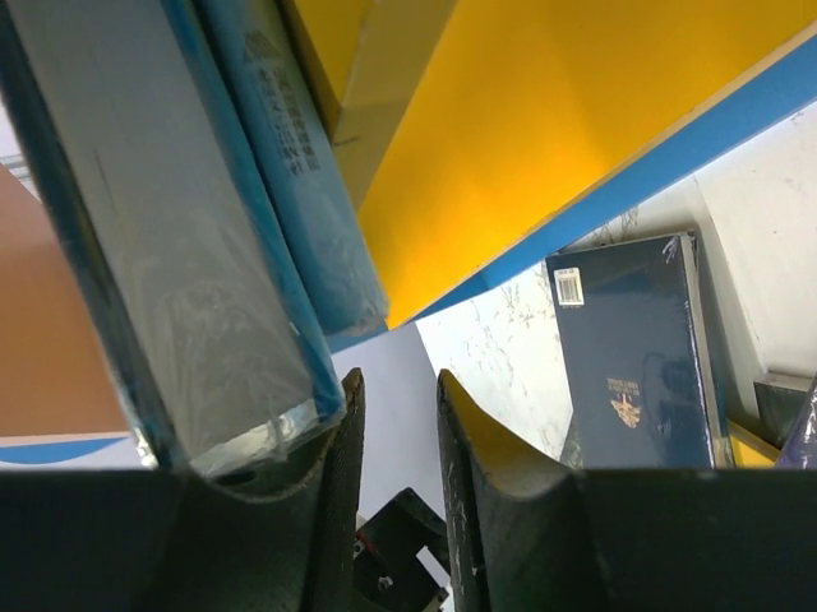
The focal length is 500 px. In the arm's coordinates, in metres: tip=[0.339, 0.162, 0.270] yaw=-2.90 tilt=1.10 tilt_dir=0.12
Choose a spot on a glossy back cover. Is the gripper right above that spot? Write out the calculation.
Glossy back cover: pixel (626, 298)
Going straight down, the gripper lands at: (673, 263)
Error right in the picture ≈ -0.082 m
Error up in the picture ≈ -0.133 m
Picture right, in the arm's axes = (cos(yaw), sin(yaw)) = (cos(-2.90), sin(-2.90)) = (-0.971, -0.239)
Picture up, in the arm's axes = (-sin(yaw), cos(yaw)) = (0.239, -0.971)
Move = error right * picture right + error up * picture up = -0.082 * (-0.971, -0.239) + (-0.133) * (0.239, -0.971) = (0.048, 0.149) m
Target = tip + move = (0.339, 0.162) + (0.048, 0.149) = (0.387, 0.311) m
Length of the move = sqrt(0.048^2 + 0.149^2) = 0.157 m
Lined up (within 0.02 m)? 0.157 >= 0.02, so no
